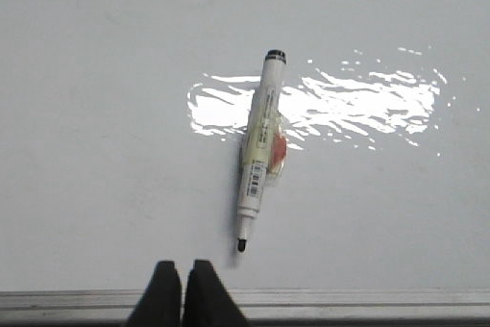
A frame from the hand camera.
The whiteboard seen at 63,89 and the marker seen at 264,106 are 143 millimetres apart.
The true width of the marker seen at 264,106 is 20 millimetres.
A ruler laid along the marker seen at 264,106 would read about 137 millimetres.
